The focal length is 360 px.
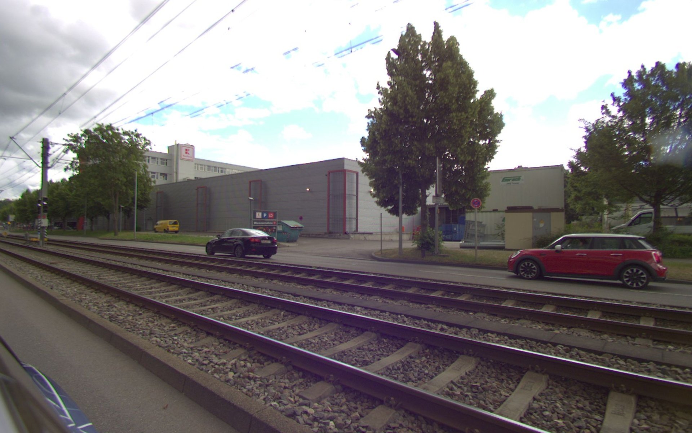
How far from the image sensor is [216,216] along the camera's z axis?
2326 inches

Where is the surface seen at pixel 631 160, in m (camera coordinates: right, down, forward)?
(12.63, -2.30, 15.61)

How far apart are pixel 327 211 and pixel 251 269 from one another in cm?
3186

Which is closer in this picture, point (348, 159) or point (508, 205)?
point (508, 205)

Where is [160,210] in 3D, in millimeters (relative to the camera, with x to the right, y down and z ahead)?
(-34906, -888, 69882)

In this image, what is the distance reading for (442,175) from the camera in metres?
18.3

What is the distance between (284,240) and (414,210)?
26.2ft

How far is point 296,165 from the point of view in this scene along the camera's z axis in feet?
158

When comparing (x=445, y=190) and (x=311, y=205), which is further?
(x=311, y=205)

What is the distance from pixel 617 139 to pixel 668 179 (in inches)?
102

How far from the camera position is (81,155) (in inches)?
1777

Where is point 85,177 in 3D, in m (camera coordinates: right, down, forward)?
(-33.18, -4.81, 46.76)

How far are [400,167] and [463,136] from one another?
3849 mm

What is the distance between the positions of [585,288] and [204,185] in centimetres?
6085

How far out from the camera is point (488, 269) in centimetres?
1442

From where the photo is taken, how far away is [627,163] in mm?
15762

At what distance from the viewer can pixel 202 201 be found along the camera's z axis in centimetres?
6147

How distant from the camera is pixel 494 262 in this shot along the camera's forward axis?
14.9 meters

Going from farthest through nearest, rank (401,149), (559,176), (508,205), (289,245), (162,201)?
(162,201) > (508,205) > (559,176) > (401,149) > (289,245)

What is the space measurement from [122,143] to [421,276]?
48260 millimetres

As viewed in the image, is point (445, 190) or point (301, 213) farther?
point (301, 213)

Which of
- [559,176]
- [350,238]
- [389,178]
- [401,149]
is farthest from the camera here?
[350,238]

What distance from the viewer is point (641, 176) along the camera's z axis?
16602 mm
